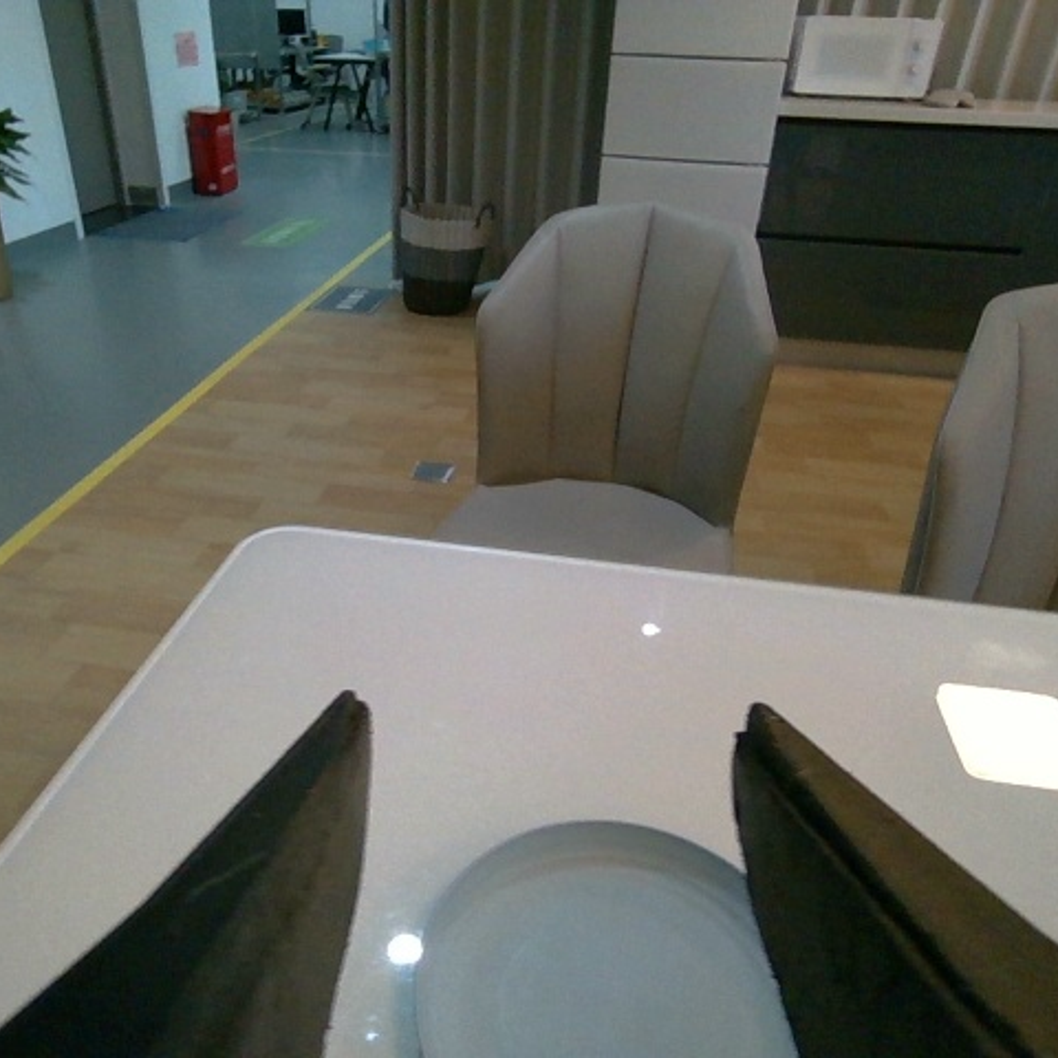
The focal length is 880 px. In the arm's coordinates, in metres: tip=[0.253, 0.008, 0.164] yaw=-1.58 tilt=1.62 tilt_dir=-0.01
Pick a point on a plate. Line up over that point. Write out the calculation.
Plate: at (591, 946)
Spot straight below the gripper: below the picture
Offset right in the picture ≈ 0.064 m
Offset up in the picture ≈ 0.233 m
Picture right, in the arm's axes = (cos(yaw), sin(yaw)) = (cos(-1.58), sin(-1.58)) = (-0.009, -1.000)
Picture up, in the arm's axes = (-sin(yaw), cos(yaw)) = (1.000, -0.009)
Move = offset right · picture right + offset up · picture up = 0.064 · (-0.009, -1.000) + 0.233 · (1.000, -0.009) = (0.232, -0.066) m
Goal = tip + move = (0.253, 0.008) + (0.232, -0.066) = (0.485, -0.058) m
Length of the move = √(0.232² + (-0.066)²) = 0.241 m
Lined up already (within 0.02 m)? 0.241 ≥ 0.02, so no
